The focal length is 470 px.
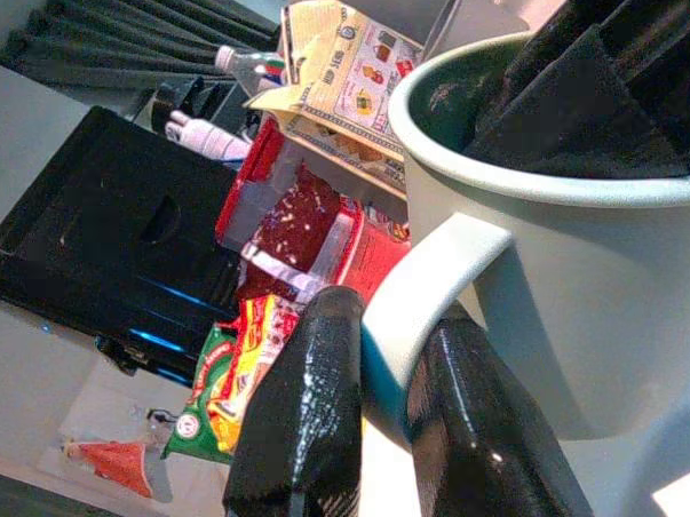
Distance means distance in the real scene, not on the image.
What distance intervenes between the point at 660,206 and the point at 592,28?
0.034m

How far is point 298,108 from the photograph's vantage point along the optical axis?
1.571 ft

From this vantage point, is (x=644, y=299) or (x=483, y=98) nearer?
(x=644, y=299)

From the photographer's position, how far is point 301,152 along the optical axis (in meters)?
0.544

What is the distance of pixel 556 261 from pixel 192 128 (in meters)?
0.743

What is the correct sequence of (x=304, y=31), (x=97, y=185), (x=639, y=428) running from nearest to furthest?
(x=639, y=428), (x=304, y=31), (x=97, y=185)

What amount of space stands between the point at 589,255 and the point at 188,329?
0.578 metres

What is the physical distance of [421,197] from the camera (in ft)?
0.368

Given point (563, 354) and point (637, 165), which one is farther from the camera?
point (563, 354)

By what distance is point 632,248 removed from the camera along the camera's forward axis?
0.086 meters

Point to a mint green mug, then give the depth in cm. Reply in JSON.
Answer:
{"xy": [568, 296], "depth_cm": 9.5}

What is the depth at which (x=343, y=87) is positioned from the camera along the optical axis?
1.572ft

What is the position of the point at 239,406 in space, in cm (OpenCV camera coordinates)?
(-9.4, 13.3, 41.5)

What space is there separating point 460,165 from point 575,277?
1.25 inches

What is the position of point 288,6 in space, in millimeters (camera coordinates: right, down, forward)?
(-65, -294, 539)

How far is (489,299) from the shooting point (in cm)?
10.1

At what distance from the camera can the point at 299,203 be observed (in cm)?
52.0

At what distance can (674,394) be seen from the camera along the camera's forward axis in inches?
4.90
